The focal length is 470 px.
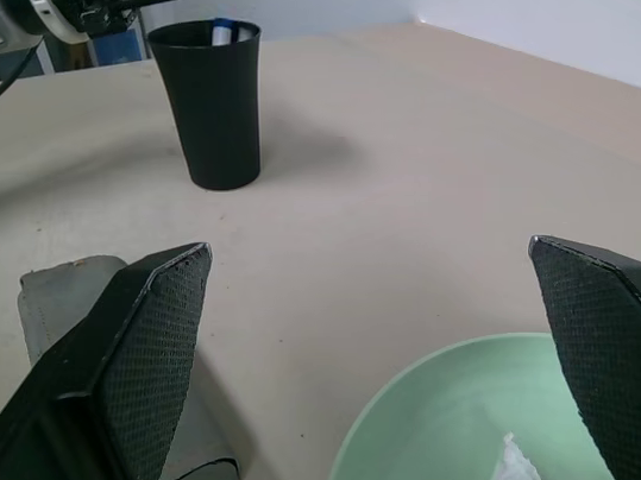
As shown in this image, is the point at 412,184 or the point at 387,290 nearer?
the point at 387,290

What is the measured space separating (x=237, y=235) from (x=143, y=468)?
0.840ft

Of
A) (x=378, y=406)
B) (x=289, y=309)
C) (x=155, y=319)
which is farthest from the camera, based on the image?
(x=289, y=309)

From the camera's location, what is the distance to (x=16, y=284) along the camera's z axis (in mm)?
287

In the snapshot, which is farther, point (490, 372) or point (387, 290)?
point (387, 290)

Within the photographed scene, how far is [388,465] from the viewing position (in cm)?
17.4

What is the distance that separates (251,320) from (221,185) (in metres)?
0.140

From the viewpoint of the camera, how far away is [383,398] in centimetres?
17.6

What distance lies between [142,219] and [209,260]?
25.6 centimetres

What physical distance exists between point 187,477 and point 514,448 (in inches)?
4.85

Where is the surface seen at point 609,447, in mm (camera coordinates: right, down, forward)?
(46, 33, 74)

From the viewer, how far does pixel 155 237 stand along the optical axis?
1.050 ft

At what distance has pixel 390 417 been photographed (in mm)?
179

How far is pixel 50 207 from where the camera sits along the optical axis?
1.169 ft

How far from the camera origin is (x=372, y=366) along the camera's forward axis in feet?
0.748

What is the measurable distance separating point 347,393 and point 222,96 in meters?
0.207

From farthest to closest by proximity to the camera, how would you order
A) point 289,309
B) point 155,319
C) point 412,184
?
point 412,184, point 289,309, point 155,319

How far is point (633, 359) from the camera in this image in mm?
68

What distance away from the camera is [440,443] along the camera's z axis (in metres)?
0.186

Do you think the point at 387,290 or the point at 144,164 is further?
the point at 144,164

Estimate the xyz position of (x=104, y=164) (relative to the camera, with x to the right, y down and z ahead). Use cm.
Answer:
(-18.7, -6.5, 40.6)

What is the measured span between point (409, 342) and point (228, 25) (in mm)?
248

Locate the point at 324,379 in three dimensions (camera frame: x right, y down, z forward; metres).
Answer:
(0.002, 0.066, 0.223)
